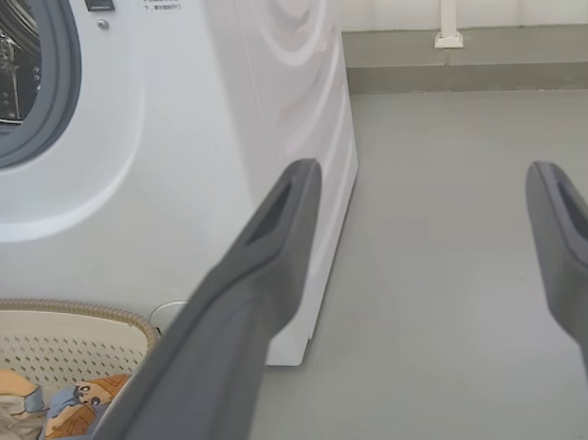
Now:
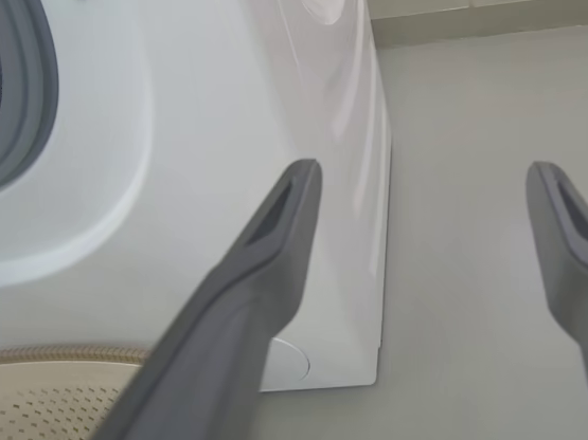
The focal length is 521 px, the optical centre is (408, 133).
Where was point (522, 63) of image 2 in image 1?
[487, 118]
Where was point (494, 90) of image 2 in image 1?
[457, 138]
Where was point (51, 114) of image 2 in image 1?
[69, 113]
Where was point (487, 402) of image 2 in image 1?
[392, 393]
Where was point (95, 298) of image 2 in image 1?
[80, 262]
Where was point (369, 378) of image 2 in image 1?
[295, 361]
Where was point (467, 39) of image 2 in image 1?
[444, 92]
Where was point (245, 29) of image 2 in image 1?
[213, 63]
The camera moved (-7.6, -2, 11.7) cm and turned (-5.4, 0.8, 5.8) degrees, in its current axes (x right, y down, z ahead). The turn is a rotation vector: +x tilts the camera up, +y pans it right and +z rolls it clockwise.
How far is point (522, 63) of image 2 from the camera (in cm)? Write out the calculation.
Match in image 1: (487, 118)
Lens distortion: small
Without the rotation = (487, 118) rotated by (5.4, -0.8, -5.8) degrees = (476, 61)
Parallax in x = 476 − 522 = -46 px
Pixels from centre = 476 − 408 = 68 px
Depth = (focal length × move right − pixels from centre × move ahead) ÷ parallax = (521 × (-7.6) − 68 × 11.7) ÷ (-46) = (-3959.6 − 795.6) ÷ (-46) = -4755.2 ÷ (-46) = 103.4 cm
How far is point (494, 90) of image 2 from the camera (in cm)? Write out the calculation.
Match in image 1: (457, 138)
Lens distortion: small
Without the rotation = (457, 138) rotated by (5.4, -0.8, -5.8) degrees = (448, 84)
Parallax in x = 448 − 494 = -46 px
Pixels from centre = 448 − 408 = 40 px
Depth = (focal length × move right − pixels from centre × move ahead) ÷ parallax = (521 × (-7.6) − 40 × 11.7) ÷ (-46) = (-3959.6 − 468) ÷ (-46) = -4427.6 ÷ (-46) = 96.3 cm
